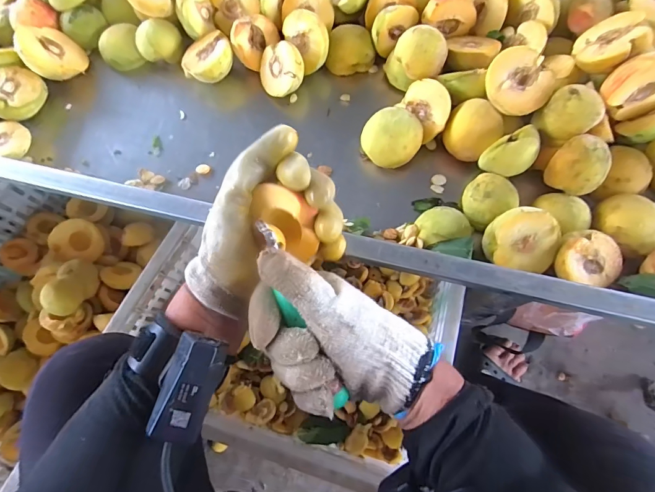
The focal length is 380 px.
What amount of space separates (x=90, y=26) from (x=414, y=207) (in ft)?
1.557

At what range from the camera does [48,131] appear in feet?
1.589

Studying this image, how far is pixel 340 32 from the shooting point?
0.457m

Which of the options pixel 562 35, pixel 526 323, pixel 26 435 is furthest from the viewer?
pixel 526 323

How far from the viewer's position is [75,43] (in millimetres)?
496

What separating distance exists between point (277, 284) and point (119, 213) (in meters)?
0.611

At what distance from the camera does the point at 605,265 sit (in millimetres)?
353

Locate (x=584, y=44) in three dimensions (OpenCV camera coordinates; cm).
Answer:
(27.0, -21.1, 40.4)

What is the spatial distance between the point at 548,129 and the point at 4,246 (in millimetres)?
868

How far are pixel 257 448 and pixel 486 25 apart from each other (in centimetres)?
57.4

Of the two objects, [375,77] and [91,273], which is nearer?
[375,77]

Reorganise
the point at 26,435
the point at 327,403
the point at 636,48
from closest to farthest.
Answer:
the point at 327,403, the point at 26,435, the point at 636,48

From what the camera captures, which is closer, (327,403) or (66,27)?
(327,403)

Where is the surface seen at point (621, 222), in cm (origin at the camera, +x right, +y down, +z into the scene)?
(28.1, -2.3, 36.7)

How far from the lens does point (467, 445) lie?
9.47 inches

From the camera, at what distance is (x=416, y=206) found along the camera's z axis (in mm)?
416

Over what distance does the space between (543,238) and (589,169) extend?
80mm

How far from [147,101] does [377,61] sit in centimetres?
29.2

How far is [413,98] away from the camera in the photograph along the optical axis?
1.399 ft

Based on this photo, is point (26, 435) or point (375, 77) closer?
point (26, 435)

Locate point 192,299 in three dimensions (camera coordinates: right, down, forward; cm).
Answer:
(-10.2, 4.1, 29.1)

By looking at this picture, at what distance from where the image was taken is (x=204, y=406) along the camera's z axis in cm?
26.0

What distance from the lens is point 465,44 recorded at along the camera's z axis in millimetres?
445
